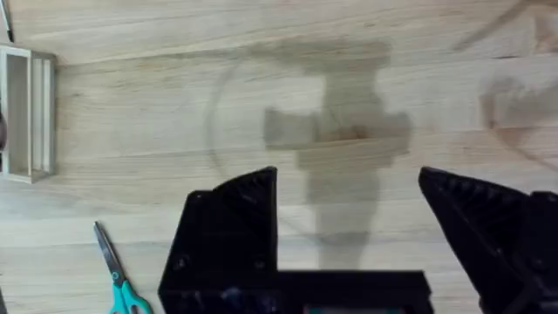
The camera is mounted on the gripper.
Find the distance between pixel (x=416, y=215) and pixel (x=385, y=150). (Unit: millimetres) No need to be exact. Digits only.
106

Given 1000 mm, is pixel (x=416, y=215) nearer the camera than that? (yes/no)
Yes

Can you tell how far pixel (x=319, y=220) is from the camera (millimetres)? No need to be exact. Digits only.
471

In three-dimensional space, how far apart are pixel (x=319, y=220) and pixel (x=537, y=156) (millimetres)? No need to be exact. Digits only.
304

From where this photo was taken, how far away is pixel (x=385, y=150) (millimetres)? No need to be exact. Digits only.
441

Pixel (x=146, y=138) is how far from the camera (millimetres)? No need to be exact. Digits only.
469

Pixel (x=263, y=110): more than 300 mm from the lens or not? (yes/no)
Yes

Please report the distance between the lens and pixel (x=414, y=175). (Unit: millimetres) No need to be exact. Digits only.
445

